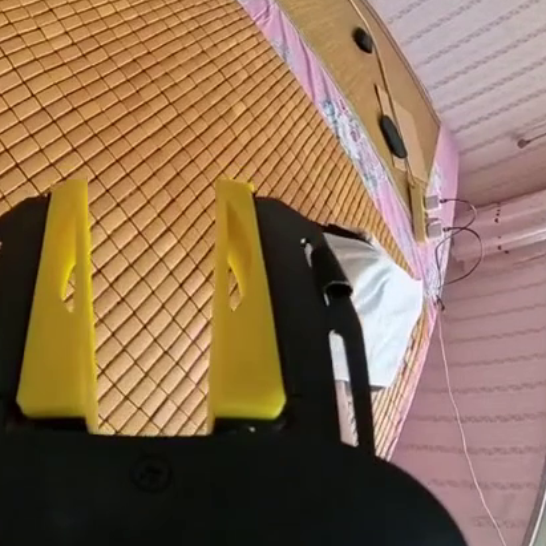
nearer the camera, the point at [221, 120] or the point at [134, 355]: the point at [134, 355]
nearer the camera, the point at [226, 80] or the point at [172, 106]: the point at [172, 106]
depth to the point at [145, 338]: 50 cm
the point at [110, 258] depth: 47 cm
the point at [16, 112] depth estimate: 38 cm
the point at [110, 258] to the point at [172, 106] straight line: 29 cm
